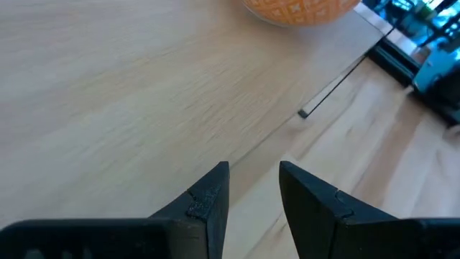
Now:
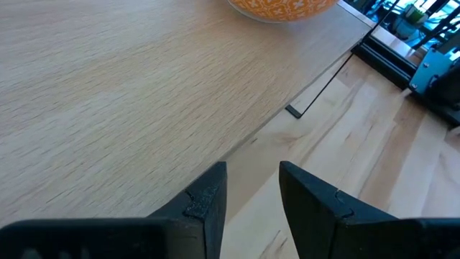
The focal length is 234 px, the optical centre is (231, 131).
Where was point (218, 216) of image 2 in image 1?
on the gripper
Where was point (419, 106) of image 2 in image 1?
[420, 104]
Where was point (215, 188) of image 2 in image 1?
on the gripper
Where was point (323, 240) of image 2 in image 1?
on the gripper
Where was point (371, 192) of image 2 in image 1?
[369, 184]
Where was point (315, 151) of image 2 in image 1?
[316, 144]
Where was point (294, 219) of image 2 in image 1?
on the gripper
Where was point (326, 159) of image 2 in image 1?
[327, 151]
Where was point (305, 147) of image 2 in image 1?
[307, 139]
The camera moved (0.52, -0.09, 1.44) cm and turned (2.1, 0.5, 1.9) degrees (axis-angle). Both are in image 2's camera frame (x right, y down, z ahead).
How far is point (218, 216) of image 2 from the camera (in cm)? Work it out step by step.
Same point in image 1: it moves with the camera, so can't triangulate
Estimated depth ≈ 8.1 cm
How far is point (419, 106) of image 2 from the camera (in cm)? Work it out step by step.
Same point in image 1: (420, 104)
Lens distortion: small
Corrected for the turn = (420, 104) rotated by (-2.1, -0.5, -1.9) degrees = (415, 107)
Parallax in x = 415 − 419 = -4 px, too small to triangulate
Estimated depth ≈ 38.8 cm
